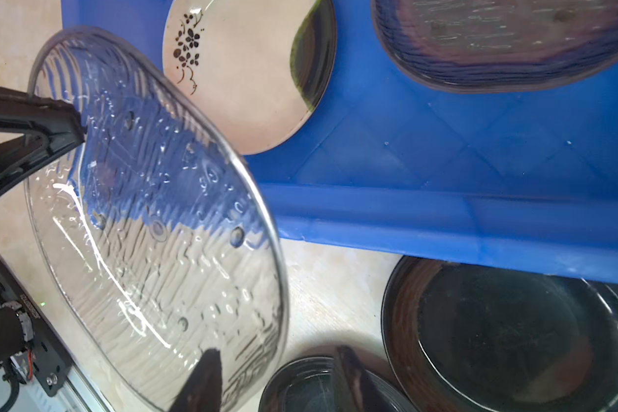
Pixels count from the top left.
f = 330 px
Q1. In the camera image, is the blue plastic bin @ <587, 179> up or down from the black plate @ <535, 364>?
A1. up

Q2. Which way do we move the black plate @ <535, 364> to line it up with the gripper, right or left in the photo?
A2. left

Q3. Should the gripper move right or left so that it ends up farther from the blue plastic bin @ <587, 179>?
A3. left

